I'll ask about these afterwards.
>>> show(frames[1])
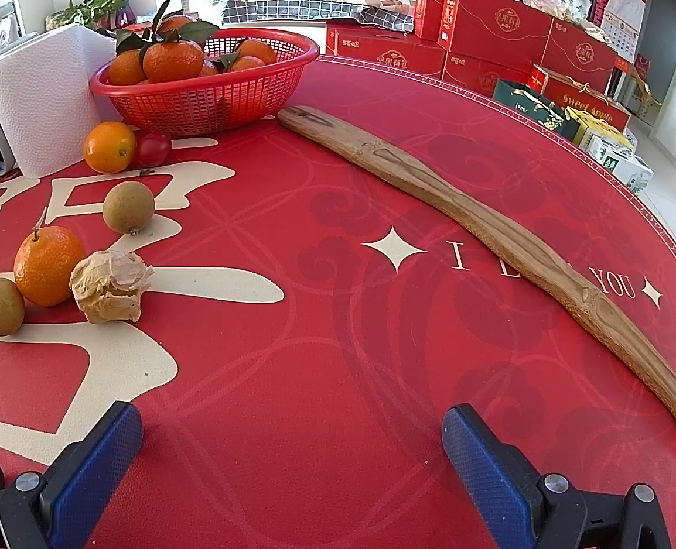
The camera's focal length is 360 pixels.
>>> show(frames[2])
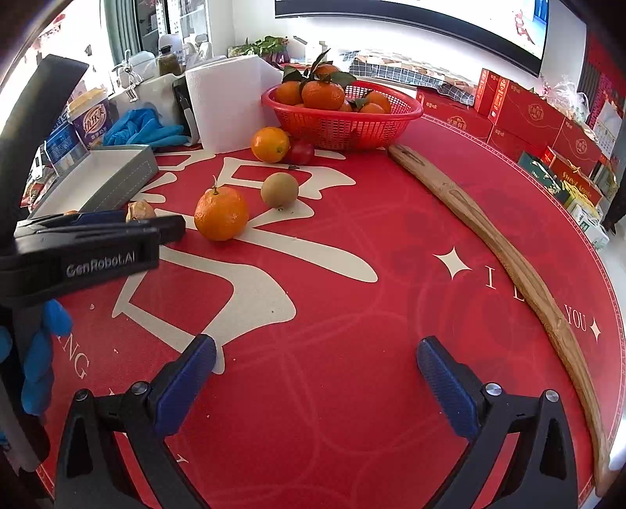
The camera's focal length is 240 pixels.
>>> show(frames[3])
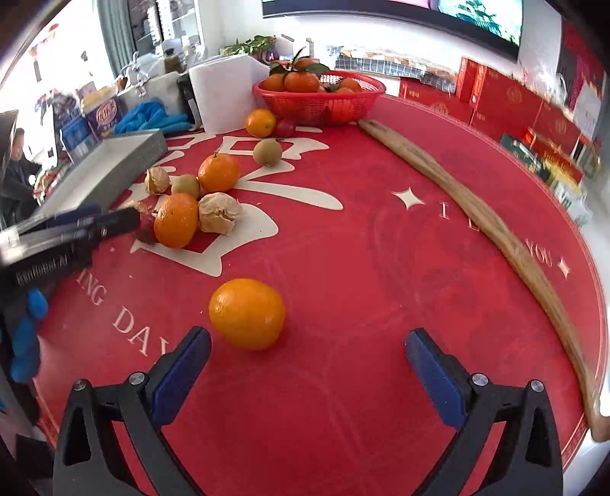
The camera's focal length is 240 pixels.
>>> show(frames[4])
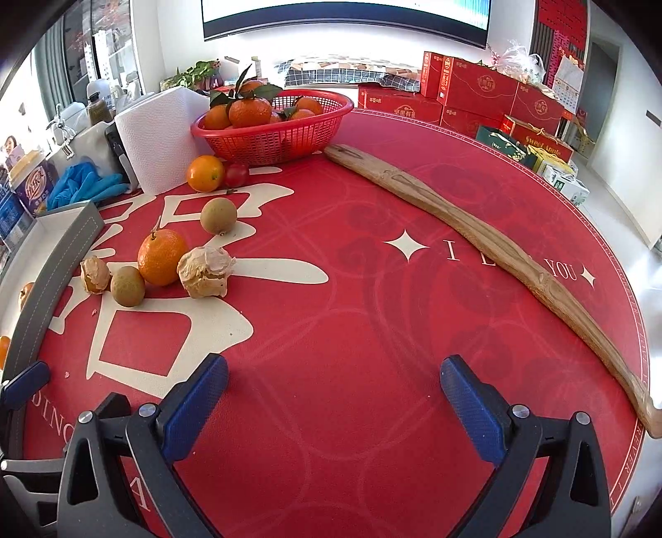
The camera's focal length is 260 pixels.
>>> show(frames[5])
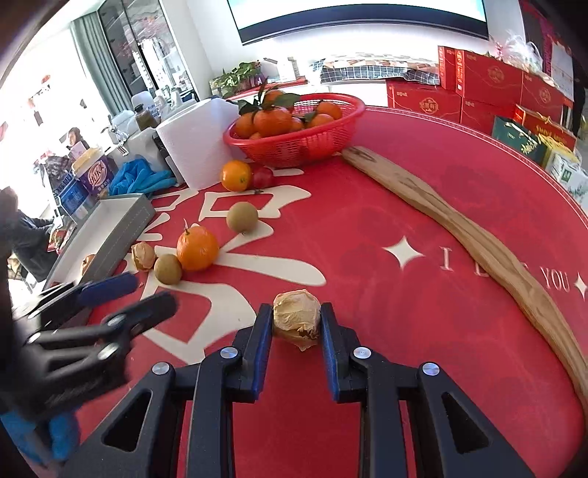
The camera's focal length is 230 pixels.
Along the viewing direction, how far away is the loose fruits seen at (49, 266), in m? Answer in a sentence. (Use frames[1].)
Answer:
Measured from the camera, the loose fruits seen at (49, 266) are 0.109 metres away.
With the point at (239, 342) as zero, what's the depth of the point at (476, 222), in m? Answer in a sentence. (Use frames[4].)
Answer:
Seen from the camera, the point at (476, 222) lies further off than the point at (239, 342) by about 0.044 metres.
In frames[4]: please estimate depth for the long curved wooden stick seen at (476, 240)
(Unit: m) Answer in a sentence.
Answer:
The camera is separated from the long curved wooden stick seen at (476, 240) by 0.154 metres.
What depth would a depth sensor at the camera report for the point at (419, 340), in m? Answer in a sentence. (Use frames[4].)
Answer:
The distance between the lens and the point at (419, 340) is 0.119 metres.
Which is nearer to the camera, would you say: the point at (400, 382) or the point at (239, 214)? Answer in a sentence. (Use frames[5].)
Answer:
Of the point at (400, 382) and the point at (239, 214), the lower depth value goes to the point at (400, 382).
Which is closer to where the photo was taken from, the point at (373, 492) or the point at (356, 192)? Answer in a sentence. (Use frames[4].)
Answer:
The nearer to the camera, of the point at (373, 492) and the point at (356, 192), is the point at (373, 492).
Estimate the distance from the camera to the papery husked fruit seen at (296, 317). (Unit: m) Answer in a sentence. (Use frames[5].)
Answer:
The z-distance from the camera to the papery husked fruit seen at (296, 317) is 0.104 metres.
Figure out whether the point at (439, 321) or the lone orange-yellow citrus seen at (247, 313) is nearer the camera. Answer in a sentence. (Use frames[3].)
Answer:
Of the lone orange-yellow citrus seen at (247, 313) and the point at (439, 321), the lower depth value goes to the lone orange-yellow citrus seen at (247, 313).
